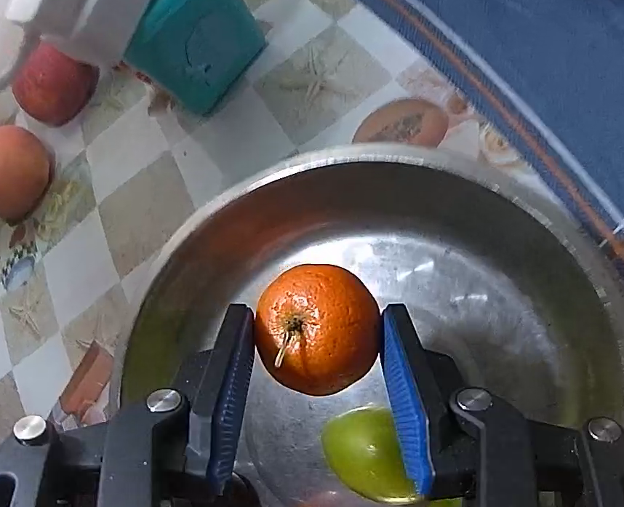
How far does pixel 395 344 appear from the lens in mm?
103

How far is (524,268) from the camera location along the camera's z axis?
6.69 inches

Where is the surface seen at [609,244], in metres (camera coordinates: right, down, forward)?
(0.133, -0.001, 0.168)

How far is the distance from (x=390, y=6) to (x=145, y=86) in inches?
7.26

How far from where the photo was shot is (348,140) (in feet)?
0.74

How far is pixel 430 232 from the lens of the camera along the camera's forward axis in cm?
19.4

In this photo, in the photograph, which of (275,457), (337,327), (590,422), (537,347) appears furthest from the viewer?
(275,457)

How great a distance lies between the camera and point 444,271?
19.2cm

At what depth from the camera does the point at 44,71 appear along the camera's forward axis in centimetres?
27.8

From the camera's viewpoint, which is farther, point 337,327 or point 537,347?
point 537,347

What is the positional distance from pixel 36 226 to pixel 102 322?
11.7 cm

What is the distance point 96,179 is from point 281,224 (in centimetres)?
16.2

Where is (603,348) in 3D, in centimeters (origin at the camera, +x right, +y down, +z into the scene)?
(10.9, 3.9, 14.0)

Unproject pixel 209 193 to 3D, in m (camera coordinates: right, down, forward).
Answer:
(-0.058, -0.033, 0.248)

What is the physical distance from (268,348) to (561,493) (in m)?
0.08

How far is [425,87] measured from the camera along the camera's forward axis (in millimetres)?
218

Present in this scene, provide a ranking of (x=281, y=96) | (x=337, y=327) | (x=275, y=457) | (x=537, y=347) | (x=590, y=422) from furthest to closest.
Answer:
(x=281, y=96)
(x=275, y=457)
(x=537, y=347)
(x=337, y=327)
(x=590, y=422)

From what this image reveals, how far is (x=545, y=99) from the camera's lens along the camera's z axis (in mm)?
194

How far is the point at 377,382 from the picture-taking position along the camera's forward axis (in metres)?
0.19

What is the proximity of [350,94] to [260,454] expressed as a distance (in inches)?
7.66

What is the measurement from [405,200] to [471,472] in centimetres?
13.7

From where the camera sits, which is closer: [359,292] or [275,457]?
[359,292]

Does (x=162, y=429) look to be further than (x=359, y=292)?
No
